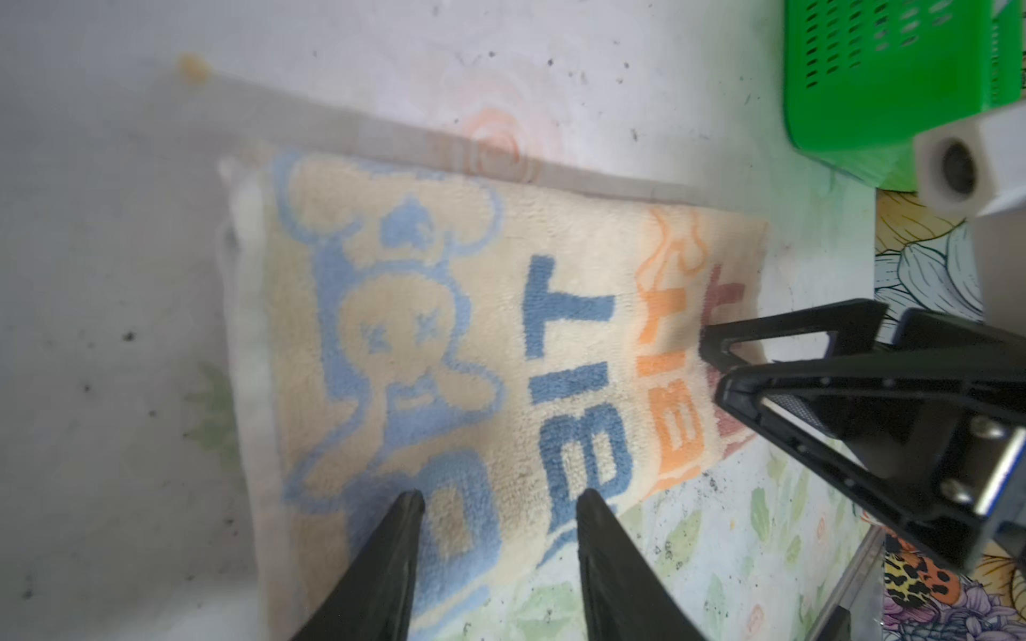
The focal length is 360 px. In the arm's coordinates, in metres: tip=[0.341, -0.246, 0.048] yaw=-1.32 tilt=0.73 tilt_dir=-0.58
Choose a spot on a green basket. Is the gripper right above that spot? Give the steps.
Green basket: pixel (892, 68)
Where the gripper would land: (470, 493)
Gap right in the picture ≈ 0.272 m
Gap up in the picture ≈ 0.187 m
Picture right, in the arm's axes = (cos(yaw), sin(yaw)) = (cos(-1.32), sin(-1.32)) = (0.248, -0.969)
Picture up, in the arm's axes = (-sin(yaw), cos(yaw)) = (0.969, 0.248)
Move = gap right × picture right + gap up × picture up = 0.272 × (0.248, -0.969) + 0.187 × (0.969, 0.248) = (0.249, -0.217) m
Goal = tip + move = (0.341, -0.246) + (0.249, -0.217) = (0.590, -0.463) m
Length of the move = √(0.249² + (-0.217)²) = 0.330 m
Lined up (within 0.02 m)? 0.330 ≥ 0.02, so no
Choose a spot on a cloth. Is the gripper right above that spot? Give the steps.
Cloth: pixel (465, 326)
Where the gripper would land: (470, 493)
Gap right in the picture ≈ 0.000 m
Gap up in the picture ≈ 0.047 m
Picture right, in the arm's axes = (cos(yaw), sin(yaw)) = (cos(-1.32), sin(-1.32)) = (0.248, -0.969)
Picture up, in the arm's axes = (-sin(yaw), cos(yaw)) = (0.969, 0.248)
Move = gap right × picture right + gap up × picture up = 0.000 × (0.248, -0.969) + 0.047 × (0.969, 0.248) = (0.046, 0.012) m
Goal = tip + move = (0.341, -0.246) + (0.046, 0.012) = (0.387, -0.234) m
Length of the move = √(0.046² + 0.012²) = 0.048 m
Lined up (within 0.02 m)? 0.048 ≥ 0.02, so no
